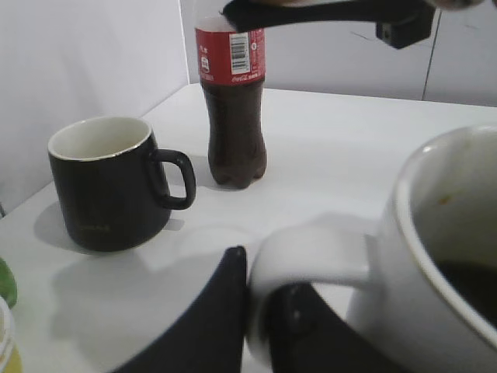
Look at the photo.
<question>If the column index for the cola bottle at (x=234, y=109) were accidentally copied from the dark grey mug, would it be too small or too large, with columns numbered left to right?</question>
<answer>too small</answer>
<question>If the dark grey mug gets towed away from the middle of the image, which side goes first, left or right?</question>
<answer>left</answer>
<question>If you slide a card upward over the picture from the bottom, which of the cola bottle at (x=234, y=109) or the dark grey mug disappears later?</question>
<answer>the cola bottle</answer>
